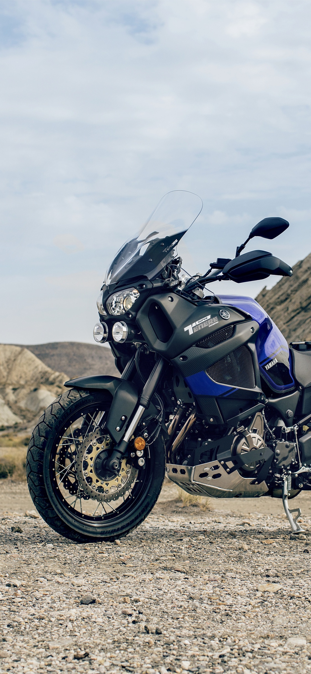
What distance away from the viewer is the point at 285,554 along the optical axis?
438 cm

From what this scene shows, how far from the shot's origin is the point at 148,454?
176 inches

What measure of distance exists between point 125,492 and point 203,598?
3.92 ft

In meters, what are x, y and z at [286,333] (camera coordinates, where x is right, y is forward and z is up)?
(4.91, 20.30, 0.14)

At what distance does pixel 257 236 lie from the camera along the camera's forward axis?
4453 mm

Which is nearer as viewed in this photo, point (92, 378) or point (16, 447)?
point (92, 378)

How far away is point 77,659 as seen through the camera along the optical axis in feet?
8.20

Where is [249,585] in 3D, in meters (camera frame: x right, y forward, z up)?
(0.62, 3.57, -1.64)

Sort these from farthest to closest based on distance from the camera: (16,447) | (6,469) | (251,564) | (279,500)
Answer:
(16,447) → (6,469) → (279,500) → (251,564)

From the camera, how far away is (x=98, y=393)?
434 cm

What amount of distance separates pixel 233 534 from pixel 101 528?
4.67ft

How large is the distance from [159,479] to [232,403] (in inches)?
34.1

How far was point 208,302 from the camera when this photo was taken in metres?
4.61

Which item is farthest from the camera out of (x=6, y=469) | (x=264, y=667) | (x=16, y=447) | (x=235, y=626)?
(x=16, y=447)

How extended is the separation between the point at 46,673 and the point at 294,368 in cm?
334

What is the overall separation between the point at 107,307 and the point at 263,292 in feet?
72.1

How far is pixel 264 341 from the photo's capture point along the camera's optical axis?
475 cm

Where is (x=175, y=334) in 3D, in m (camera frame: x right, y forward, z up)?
(0.15, 4.26, 0.02)

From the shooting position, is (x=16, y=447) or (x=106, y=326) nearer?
(x=106, y=326)

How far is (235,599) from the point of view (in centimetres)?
331

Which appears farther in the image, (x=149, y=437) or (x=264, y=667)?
(x=149, y=437)

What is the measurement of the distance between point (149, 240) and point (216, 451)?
182cm

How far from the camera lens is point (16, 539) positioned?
4.82m
